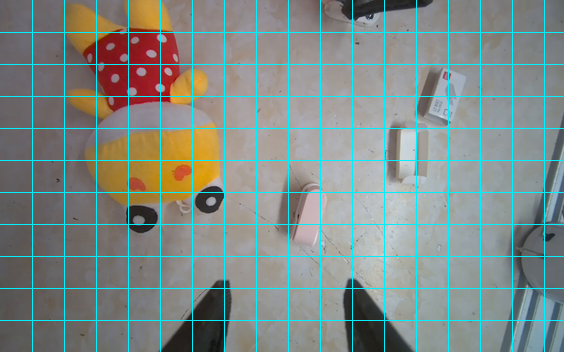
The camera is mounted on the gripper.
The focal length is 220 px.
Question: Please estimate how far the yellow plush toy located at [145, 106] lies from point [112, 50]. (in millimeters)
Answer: Straight line: 62 mm.

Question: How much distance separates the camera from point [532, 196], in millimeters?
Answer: 275 mm.

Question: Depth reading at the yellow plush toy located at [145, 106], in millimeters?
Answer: Roughly 210 mm from the viewpoint.

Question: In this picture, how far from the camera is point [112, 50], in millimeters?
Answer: Maybe 213 mm.

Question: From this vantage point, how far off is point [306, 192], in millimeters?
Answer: 250 mm, roughly.

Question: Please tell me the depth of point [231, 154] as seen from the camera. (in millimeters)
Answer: 276 mm from the camera.

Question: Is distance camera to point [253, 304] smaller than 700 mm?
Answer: yes

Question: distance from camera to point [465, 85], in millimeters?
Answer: Somewhere near 272 mm.

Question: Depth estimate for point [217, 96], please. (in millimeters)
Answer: 274 mm from the camera.

